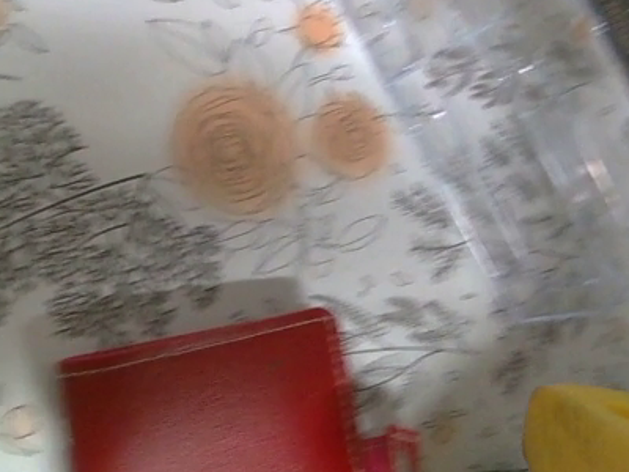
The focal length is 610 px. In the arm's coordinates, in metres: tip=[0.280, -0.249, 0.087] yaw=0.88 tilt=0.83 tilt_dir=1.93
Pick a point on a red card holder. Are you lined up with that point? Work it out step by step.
Red card holder: at (217, 452)
Where the gripper would land, going straight down: (154, 387)
Offset right in the picture ~ 0.016 m
Offset up in the picture ~ -0.016 m
Picture right, in the arm's axes = (cos(yaw), sin(yaw)) = (cos(0.88), sin(0.88)) = (0.637, 0.771)
Picture up, in the arm's axes = (-sin(yaw), cos(yaw)) = (-0.771, 0.637)
Move = offset right * picture right + offset up * picture up = 0.016 * (0.637, 0.771) + (-0.016) * (-0.771, 0.637) = (0.023, 0.002) m
Goal = tip + move = (0.280, -0.249) + (0.023, 0.002) = (0.303, -0.247) m
Length of the move = sqrt(0.023**2 + 0.002**2) = 0.023 m
Lined up (within 0.02 m)? 0.023 >= 0.02, so no
